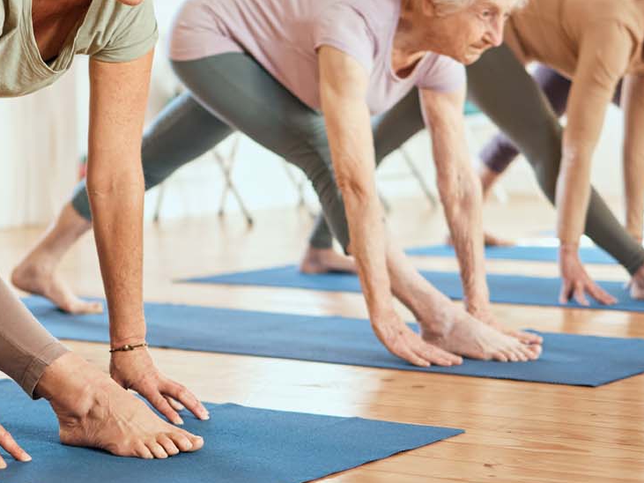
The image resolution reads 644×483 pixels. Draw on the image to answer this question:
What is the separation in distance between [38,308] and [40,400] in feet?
4.51

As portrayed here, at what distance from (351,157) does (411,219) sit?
4.52 meters

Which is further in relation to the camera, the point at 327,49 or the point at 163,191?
the point at 163,191

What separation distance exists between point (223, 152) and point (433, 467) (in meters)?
5.70

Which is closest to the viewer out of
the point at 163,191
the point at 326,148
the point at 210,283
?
the point at 326,148

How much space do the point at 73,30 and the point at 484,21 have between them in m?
1.02

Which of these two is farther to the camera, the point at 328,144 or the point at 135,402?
the point at 328,144

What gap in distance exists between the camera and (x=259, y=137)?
3.38 metres

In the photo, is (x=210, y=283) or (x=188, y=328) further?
(x=210, y=283)

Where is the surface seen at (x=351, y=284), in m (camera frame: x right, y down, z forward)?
(0.09, 0.13, 4.47)

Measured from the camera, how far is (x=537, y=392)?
271cm

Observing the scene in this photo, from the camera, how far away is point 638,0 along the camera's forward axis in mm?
3872

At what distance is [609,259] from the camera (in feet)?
16.7

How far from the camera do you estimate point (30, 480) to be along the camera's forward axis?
2.00 metres

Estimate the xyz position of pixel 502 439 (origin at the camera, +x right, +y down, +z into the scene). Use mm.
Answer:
(276, 303, 2309)

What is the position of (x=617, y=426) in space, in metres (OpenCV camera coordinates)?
(0.47, 0.29, 2.40)

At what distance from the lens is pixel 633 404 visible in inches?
102

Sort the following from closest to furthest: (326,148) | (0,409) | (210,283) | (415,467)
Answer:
(415,467) → (0,409) → (326,148) → (210,283)

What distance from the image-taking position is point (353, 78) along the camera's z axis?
9.49 feet

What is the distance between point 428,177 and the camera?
951cm

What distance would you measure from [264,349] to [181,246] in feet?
8.99

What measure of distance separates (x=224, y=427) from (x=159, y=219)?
4.88 meters

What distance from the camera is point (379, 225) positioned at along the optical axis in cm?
287
